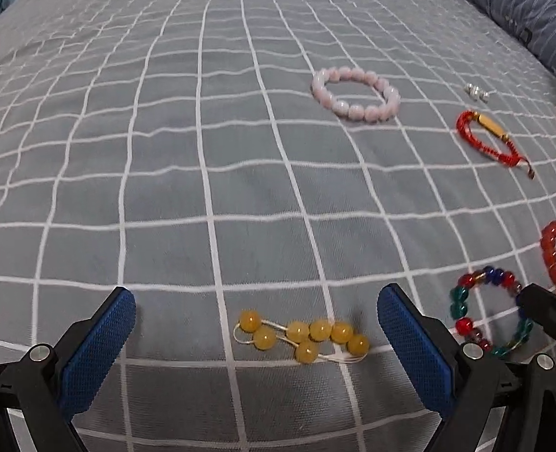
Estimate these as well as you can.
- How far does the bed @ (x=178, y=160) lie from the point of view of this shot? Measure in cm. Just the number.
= 17.2
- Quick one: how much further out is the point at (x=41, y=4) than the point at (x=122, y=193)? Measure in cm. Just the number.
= 25.9
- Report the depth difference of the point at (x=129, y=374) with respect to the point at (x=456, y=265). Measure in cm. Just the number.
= -4.7
